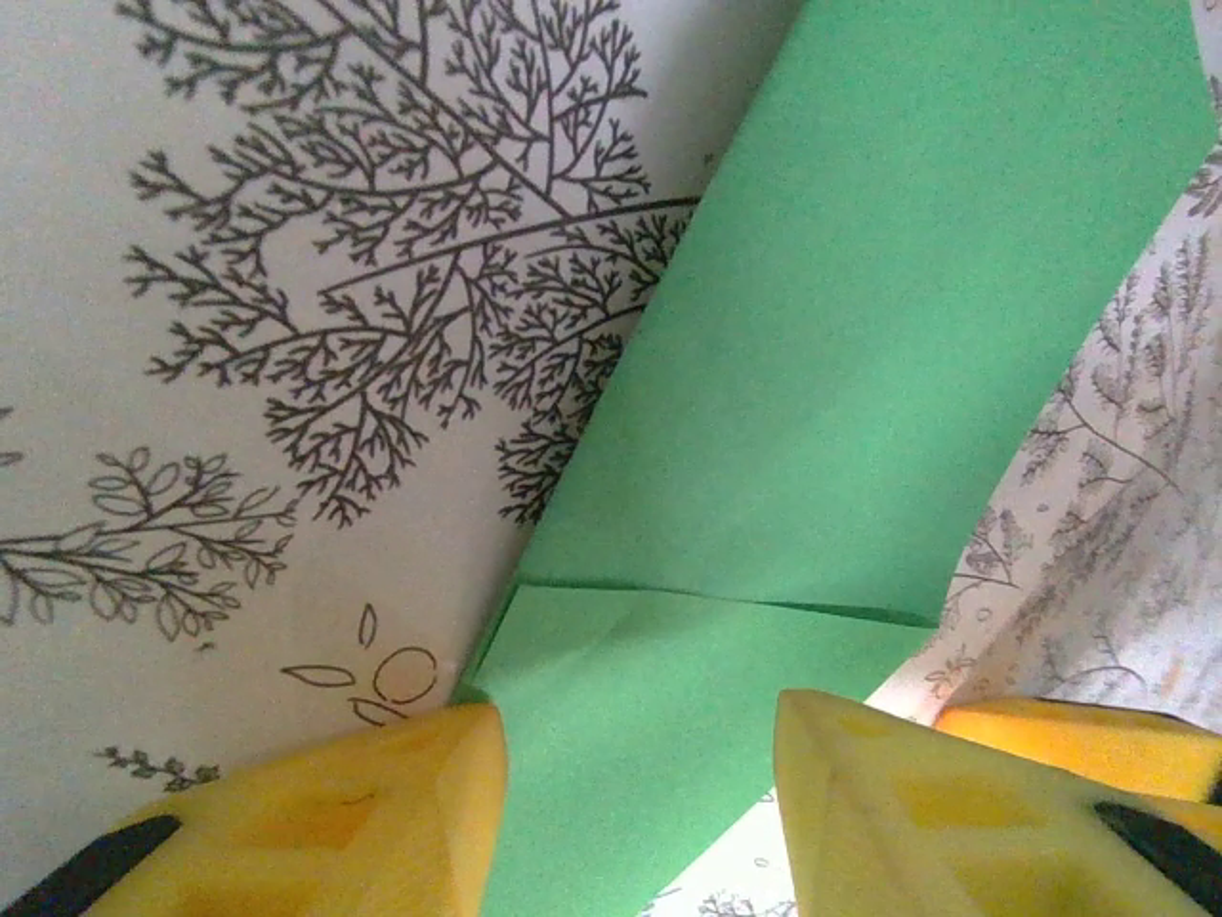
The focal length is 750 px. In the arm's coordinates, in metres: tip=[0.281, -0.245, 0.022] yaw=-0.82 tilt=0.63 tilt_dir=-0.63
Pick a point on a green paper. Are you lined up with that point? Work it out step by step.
Green paper: pixel (634, 698)
Going straight down, the gripper lands at: (600, 703)
Offset right in the picture ~ 0.006 m
Offset up in the picture ~ -0.001 m
Picture right, in the arm's axes = (cos(yaw), sin(yaw)) = (cos(-0.82), sin(-0.82)) = (0.682, -0.731)
Picture up, in the arm's axes = (-sin(yaw), cos(yaw)) = (0.731, 0.682)
Move = offset right * picture right + offset up * picture up = 0.006 * (0.682, -0.731) + (-0.001) * (0.731, 0.682) = (0.003, -0.005) m
New position = tip + move = (0.281, -0.245) + (0.003, -0.005) = (0.284, -0.250) m
Distance to move = sqrt(0.003**2 + (-0.005)**2) = 0.006 m
Lined up (within 0.02 m)? 0.006 < 0.02, so yes
